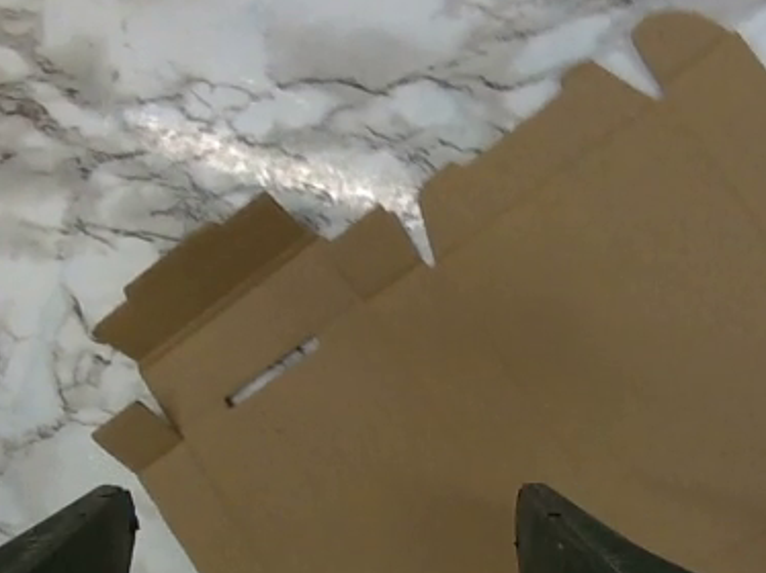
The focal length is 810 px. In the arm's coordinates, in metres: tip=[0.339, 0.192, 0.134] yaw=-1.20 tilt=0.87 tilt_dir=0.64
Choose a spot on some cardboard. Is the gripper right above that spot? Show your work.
Cardboard: at (664, 320)
Going straight down, the gripper lands at: (444, 440)
Offset right in the image: about 0.067 m
Offset up in the image: about 0.037 m
Image right, in the arm's axes = (cos(yaw), sin(yaw)) = (cos(-1.20), sin(-1.20)) = (0.362, -0.932)
Image up, in the arm's axes = (-sin(yaw), cos(yaw)) = (0.932, 0.362)
Move = offset right * image right + offset up * image up = 0.067 * (0.362, -0.932) + 0.037 * (0.932, 0.362) = (0.059, -0.049) m
Goal = tip + move = (0.339, 0.192) + (0.059, -0.049) = (0.398, 0.143) m
Distance to move = sqrt(0.059^2 + (-0.049)^2) = 0.077 m
Lined up (within 0.02 m)? 0.077 >= 0.02, so no
